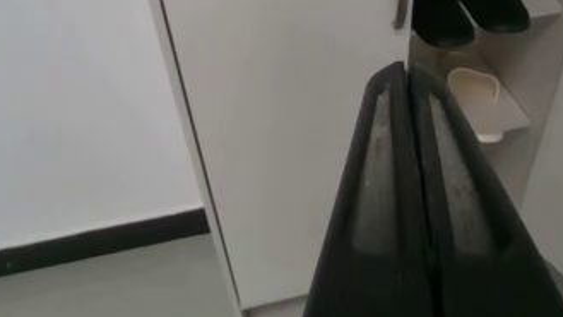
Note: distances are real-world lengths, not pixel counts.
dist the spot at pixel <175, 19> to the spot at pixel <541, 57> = 52.3 centimetres
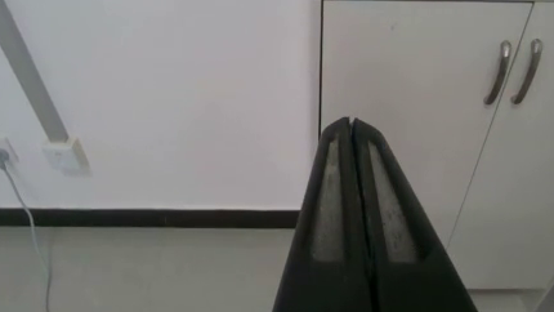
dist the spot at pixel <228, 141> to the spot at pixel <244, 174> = 10.9 centimetres
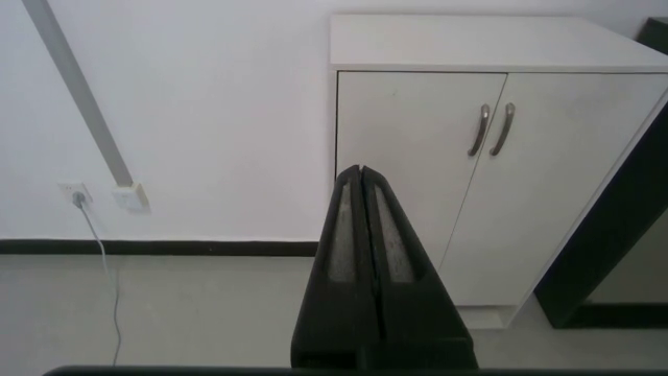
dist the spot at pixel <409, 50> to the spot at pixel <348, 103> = 12.1 centimetres
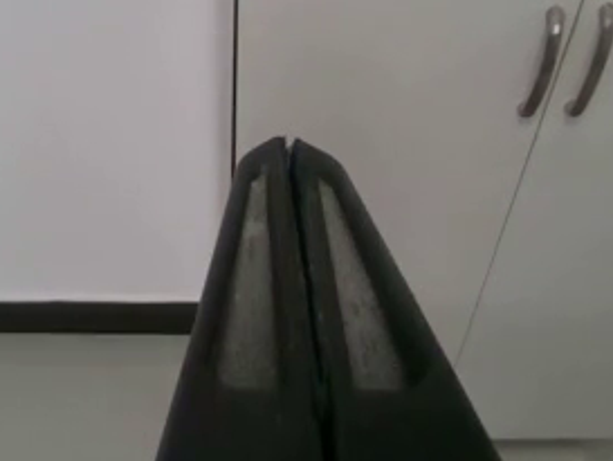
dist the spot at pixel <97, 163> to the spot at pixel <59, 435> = 39.1 centimetres
